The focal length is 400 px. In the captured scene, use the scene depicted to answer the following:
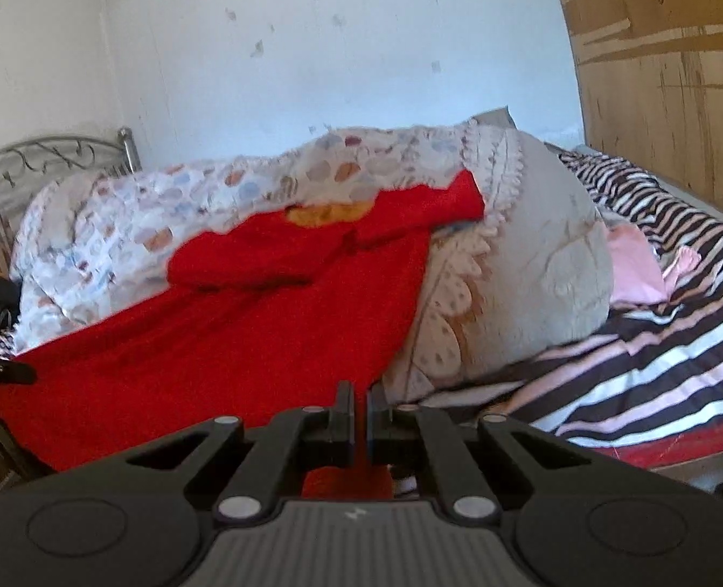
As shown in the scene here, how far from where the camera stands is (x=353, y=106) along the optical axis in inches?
64.78

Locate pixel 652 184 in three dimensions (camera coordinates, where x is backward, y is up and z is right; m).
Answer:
(-0.543, 0.190, 0.507)

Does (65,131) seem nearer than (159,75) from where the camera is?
Yes

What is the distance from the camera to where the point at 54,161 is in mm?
1425

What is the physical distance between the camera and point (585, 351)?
28.5 cm

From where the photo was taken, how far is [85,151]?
1620 mm

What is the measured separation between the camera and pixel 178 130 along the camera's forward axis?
6.083 feet

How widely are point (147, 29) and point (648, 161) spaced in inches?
93.45

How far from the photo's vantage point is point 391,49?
4.883 ft

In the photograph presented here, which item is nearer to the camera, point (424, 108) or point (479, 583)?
point (479, 583)

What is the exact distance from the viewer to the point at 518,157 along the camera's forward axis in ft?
2.383

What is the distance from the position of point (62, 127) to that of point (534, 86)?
7.379 ft

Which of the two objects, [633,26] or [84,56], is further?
[84,56]

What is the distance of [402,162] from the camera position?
825 millimetres

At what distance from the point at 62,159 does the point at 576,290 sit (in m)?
2.126

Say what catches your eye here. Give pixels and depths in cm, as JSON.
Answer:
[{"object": "pillow", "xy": [548, 266], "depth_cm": 33.3}]

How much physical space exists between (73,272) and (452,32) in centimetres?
164.9

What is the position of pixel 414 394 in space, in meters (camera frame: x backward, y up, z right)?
(-0.278, -0.072, 0.038)
